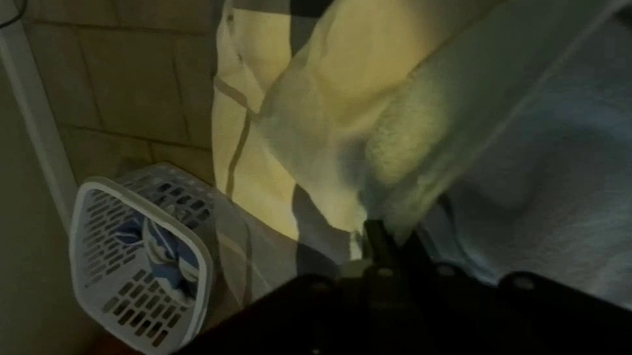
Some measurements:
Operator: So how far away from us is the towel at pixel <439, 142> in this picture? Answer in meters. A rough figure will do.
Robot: ~0.16 m
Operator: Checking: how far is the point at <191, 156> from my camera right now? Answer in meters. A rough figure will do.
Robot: ~1.44 m
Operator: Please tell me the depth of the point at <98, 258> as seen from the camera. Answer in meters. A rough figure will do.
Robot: ~1.38 m
